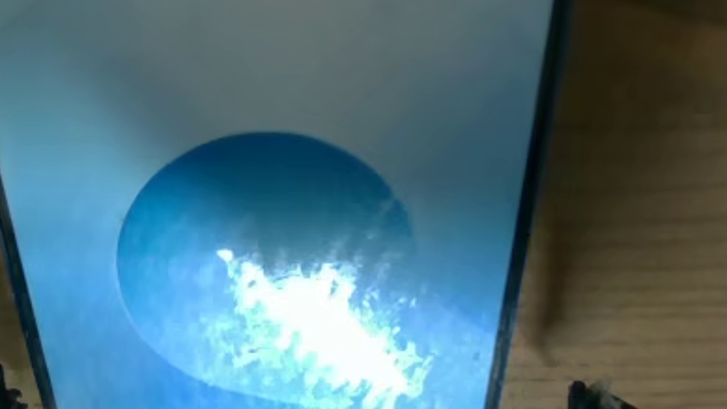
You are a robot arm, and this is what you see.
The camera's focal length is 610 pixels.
[request] How much greater is the camera distance to the surface at (x=555, y=342) than to the surface at (x=62, y=301)? Answer in a sentence.
[reply] With the surface at (x=62, y=301) set to zero depth, the surface at (x=555, y=342) sits at 24 mm.
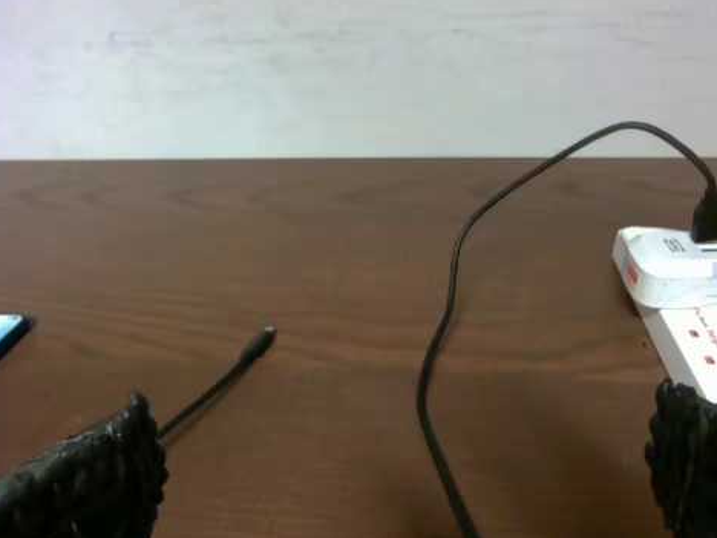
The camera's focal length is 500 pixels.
[request] How much greater is the camera distance to the surface at (x=500, y=296) than to the surface at (x=451, y=370)? Answer in a sentence.
[reply] With the surface at (x=451, y=370) set to zero depth, the surface at (x=500, y=296) sits at 54 mm.
